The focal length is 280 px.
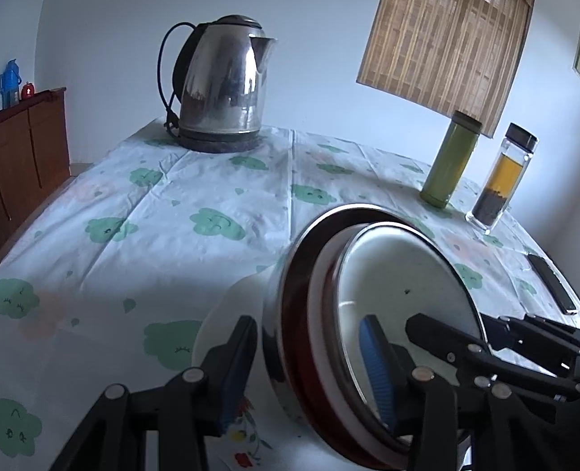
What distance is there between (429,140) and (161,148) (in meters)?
1.825

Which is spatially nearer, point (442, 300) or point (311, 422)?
point (311, 422)

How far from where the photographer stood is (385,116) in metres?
1.614

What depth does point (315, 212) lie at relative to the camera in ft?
1.112

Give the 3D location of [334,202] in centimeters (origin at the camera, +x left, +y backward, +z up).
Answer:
(-6.0, -37.0, 4.5)

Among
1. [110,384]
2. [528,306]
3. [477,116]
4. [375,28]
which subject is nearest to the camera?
[110,384]

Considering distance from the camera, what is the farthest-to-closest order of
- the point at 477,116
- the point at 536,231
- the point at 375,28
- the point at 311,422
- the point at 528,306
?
the point at 536,231 > the point at 477,116 > the point at 375,28 > the point at 528,306 > the point at 311,422

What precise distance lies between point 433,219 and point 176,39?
1769 millimetres

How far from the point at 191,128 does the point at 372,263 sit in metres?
0.418

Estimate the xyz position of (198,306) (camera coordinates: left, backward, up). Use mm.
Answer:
(71, -198, -53)

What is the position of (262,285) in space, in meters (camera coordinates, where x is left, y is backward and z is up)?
(0.018, -0.171, -0.031)

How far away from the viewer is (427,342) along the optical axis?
0.407ft

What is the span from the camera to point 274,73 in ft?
4.809

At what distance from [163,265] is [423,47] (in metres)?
1.931

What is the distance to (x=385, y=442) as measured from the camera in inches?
2.50

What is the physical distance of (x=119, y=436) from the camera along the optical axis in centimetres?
4.5

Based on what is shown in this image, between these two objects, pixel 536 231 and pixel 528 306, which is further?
pixel 536 231

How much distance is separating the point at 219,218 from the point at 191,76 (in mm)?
290

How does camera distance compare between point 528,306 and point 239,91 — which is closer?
point 528,306

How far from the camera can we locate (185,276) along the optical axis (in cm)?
21.9

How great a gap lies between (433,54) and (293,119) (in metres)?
1.068

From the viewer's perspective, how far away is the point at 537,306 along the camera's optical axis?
0.906 ft

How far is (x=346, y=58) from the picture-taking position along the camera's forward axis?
139.9 cm
